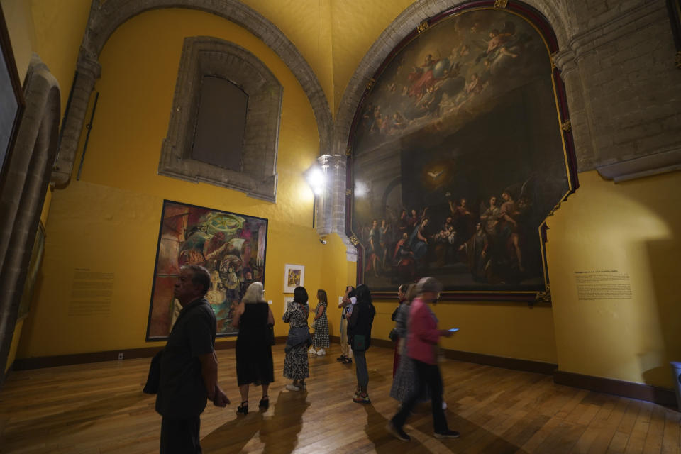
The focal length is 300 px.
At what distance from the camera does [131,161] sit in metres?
6.72

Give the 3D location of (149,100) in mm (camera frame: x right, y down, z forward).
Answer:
(-4600, -3047, 7176)

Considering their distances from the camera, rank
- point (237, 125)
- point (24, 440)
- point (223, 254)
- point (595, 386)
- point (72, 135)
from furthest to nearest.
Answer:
1. point (237, 125)
2. point (223, 254)
3. point (72, 135)
4. point (595, 386)
5. point (24, 440)

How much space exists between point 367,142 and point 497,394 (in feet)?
26.3

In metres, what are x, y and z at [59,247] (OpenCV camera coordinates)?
(-5.26, 0.39, 5.58)

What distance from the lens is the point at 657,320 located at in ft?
13.4

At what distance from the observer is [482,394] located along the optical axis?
4.20m

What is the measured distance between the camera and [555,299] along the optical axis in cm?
500

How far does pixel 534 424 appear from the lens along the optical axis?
10.5 feet

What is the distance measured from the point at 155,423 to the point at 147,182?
5.47 m

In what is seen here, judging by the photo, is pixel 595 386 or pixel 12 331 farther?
pixel 595 386

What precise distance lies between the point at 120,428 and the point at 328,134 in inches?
379

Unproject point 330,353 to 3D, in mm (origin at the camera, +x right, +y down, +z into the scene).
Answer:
(-252, 3098, 7297)

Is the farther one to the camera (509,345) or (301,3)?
(301,3)

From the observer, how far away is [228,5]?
8875 millimetres

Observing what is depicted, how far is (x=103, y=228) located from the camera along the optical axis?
6.12 metres

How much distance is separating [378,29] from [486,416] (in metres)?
10.9

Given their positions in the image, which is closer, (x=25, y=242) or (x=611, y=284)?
(x=25, y=242)

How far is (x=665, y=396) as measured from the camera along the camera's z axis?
12.6 ft

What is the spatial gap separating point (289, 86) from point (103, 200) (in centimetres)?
678

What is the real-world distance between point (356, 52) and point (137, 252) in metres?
9.24

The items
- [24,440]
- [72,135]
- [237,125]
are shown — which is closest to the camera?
[24,440]

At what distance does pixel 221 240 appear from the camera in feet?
25.2
